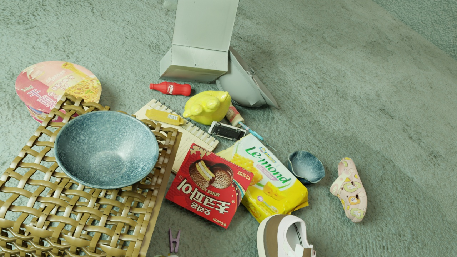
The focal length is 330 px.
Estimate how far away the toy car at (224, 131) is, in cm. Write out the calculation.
Edge pixels: (210, 126), (244, 136)
Physical size parallel to the image plane: about 9.8 cm
Size in the image = sqrt((244 - 210)^2 + (136 - 126)^2) = 35 px
Distance from the camera = focal length * physical size / size in the image = 330 * 9.8 / 35 = 92.4 cm
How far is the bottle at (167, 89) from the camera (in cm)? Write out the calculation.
Edge pixels: (149, 86), (191, 90)
Physical size parallel to the image plane: about 12.3 cm
Size in the image = sqrt((191 - 149)^2 + (90 - 86)^2) = 42 px
Distance from the camera = focal length * physical size / size in the image = 330 * 12.3 / 42 = 96.6 cm
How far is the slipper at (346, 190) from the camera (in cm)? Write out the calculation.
Edge pixels: (338, 164), (360, 221)
Physical size parallel to the image plane: about 16.8 cm
Size in the image = sqrt((360 - 338)^2 + (221 - 164)^2) = 61 px
Distance from the camera = focal length * physical size / size in the image = 330 * 16.8 / 61 = 90.9 cm
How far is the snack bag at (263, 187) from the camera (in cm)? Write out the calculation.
Edge pixels: (231, 146), (290, 214)
Physical size parallel to the image plane: about 22.6 cm
Size in the image = sqrt((290 - 231)^2 + (214 - 146)^2) = 90 px
Distance from the camera = focal length * physical size / size in the image = 330 * 22.6 / 90 = 82.9 cm
